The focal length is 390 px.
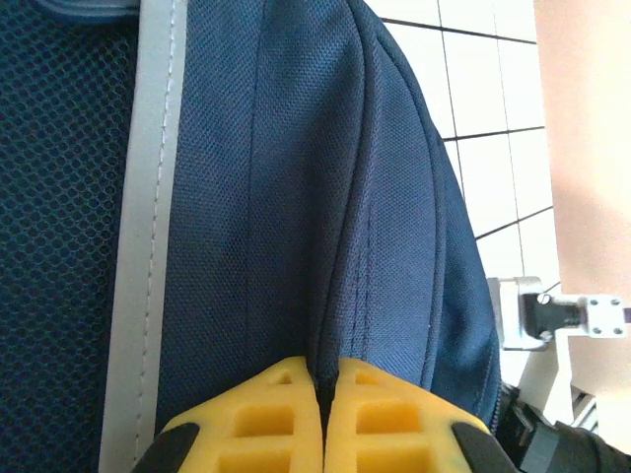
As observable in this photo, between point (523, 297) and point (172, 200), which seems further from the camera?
point (523, 297)

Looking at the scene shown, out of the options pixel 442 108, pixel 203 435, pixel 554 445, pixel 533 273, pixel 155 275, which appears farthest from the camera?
pixel 533 273

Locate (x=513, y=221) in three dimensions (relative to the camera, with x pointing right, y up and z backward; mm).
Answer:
(223, 20, -433)

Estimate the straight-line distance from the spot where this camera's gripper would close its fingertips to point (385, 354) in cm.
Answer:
1.9

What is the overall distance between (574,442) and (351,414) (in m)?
0.19

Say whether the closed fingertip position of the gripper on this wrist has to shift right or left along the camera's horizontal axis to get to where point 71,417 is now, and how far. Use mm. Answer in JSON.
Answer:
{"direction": "left", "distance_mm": 53}

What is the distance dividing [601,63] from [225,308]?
1.920 feet

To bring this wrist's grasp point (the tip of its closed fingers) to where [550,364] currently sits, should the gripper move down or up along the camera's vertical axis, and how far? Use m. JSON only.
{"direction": "down", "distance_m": 0.031}

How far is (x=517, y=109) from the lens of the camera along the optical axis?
43.9cm

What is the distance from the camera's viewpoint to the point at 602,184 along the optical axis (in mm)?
495

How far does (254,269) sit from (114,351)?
34mm

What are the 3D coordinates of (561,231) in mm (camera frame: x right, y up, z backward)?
(321, 10, -501)

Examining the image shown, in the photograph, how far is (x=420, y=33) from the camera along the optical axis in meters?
0.34

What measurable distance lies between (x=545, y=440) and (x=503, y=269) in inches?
10.27

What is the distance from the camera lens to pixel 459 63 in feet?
1.22

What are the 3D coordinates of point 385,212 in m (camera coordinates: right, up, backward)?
(0.019, 0.007, -0.103)

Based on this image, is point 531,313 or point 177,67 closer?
point 177,67

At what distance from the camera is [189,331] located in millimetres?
85

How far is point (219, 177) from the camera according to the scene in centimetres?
9.0

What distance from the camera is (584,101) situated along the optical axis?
19.35 inches

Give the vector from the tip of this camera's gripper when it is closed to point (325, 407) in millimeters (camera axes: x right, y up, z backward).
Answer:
(1, 3, 22)

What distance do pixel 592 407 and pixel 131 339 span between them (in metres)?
0.69

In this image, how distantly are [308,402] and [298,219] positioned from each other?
0.04m

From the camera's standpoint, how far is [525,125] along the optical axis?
1.478 ft

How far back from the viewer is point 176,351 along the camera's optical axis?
0.275ft

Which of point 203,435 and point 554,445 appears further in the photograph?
point 554,445

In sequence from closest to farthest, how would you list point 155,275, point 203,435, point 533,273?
point 203,435, point 155,275, point 533,273
